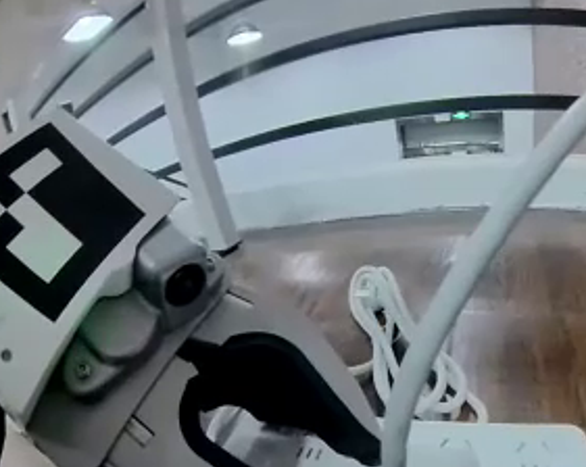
State how much farther from the camera the point at <413, 290> is than the point at <157, 432>. Give it in cm. Number only. -> 24.3
i need the depth for the point at <453, 363>
Give it in cm. Number only. -> 19.7
Work out how far the point at <155, 351> is from the camera's viewpoint. Give it in cm. Number only. -> 12.8
Estimate the camera's range to the point at <534, 309>. Give it in cm. Number only. -> 23.9
